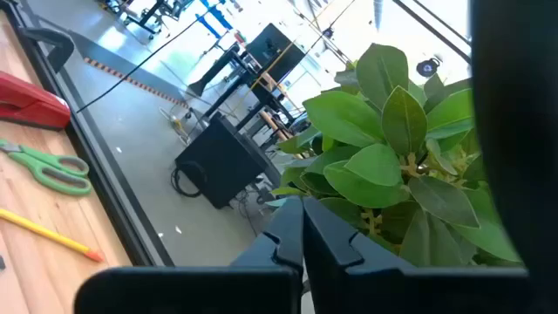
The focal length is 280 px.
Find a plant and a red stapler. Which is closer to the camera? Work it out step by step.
Plant: pixel (388, 191), depth ~ 13.9 cm
Red stapler: pixel (31, 107), depth ~ 41.0 cm
Compare the depths: 13.9 < 41.0
Closer: plant
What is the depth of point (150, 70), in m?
3.55
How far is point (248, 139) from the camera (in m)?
2.48
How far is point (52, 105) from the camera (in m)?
0.43
